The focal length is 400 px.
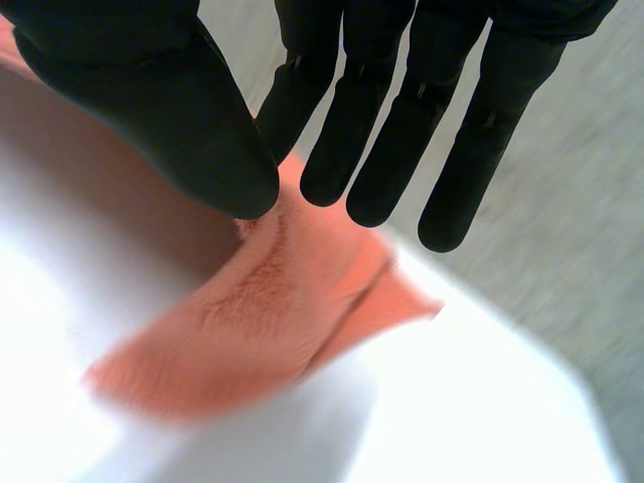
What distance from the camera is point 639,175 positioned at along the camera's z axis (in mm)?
447

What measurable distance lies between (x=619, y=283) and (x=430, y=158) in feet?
0.923

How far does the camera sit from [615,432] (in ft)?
1.745

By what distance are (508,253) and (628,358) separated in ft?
0.648

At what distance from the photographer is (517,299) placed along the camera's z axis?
1.782ft

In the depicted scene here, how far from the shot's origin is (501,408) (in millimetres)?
375

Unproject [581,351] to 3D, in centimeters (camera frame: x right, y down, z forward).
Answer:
(35.1, 15.2, 52.5)

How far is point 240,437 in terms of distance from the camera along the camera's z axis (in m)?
0.217

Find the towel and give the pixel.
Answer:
(272, 313)

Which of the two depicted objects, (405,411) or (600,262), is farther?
(600,262)

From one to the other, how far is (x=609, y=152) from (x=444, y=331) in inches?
11.05

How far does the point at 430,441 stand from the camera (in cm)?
28.7

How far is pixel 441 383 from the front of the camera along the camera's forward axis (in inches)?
13.85

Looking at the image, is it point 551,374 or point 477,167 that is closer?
point 477,167

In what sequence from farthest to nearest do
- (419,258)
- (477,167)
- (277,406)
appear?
1. (419,258)
2. (277,406)
3. (477,167)

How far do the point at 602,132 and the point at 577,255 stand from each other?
0.494 feet

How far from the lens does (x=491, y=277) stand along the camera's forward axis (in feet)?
1.797

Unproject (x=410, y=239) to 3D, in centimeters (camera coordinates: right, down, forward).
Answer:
(13.5, 0.3, 58.5)
